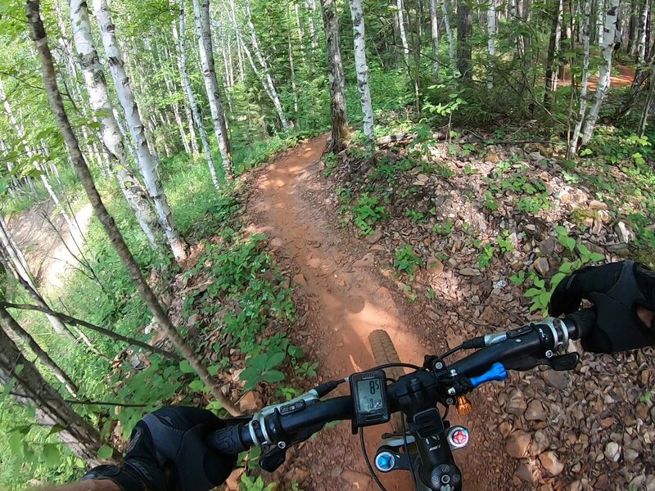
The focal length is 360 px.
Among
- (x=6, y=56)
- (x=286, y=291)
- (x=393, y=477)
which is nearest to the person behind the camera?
(x=393, y=477)

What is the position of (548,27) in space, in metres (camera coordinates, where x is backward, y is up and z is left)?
(-8.48, 5.19, -5.25)

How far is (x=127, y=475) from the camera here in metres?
1.31

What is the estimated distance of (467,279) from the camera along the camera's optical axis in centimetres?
575

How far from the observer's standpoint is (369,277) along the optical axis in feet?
21.0

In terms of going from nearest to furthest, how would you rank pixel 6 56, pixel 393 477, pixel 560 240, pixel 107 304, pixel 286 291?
pixel 393 477 < pixel 560 240 < pixel 286 291 < pixel 107 304 < pixel 6 56

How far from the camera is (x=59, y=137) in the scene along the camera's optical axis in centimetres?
346

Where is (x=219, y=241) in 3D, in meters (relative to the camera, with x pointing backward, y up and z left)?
(-8.52, 0.09, 2.59)

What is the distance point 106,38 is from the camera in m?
6.45

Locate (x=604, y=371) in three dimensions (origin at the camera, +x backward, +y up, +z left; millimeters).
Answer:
(-4246, -1498, -3304)

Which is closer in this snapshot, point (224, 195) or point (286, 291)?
point (286, 291)

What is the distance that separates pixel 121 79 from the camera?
6.79m

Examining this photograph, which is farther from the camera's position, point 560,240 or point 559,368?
point 560,240

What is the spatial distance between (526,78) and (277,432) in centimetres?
935

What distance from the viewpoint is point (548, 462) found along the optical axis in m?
3.78

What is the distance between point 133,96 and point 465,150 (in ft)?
23.0

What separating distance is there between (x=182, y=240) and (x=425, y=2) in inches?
781

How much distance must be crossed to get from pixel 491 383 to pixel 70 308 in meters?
13.1

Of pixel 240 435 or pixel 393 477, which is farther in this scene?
pixel 393 477

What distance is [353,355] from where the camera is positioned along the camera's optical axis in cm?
524

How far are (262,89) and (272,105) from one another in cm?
103

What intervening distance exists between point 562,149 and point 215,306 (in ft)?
24.9

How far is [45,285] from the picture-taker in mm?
21250
